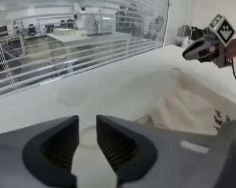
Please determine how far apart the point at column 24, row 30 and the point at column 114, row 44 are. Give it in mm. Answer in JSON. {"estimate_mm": 295}
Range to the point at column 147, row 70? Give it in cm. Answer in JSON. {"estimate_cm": 34.0}
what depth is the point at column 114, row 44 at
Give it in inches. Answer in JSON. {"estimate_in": 13.0}
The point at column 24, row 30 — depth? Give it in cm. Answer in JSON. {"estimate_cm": 11.0}
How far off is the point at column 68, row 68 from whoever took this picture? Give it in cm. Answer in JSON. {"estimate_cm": 23.9}
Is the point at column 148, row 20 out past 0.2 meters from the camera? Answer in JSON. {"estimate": true}
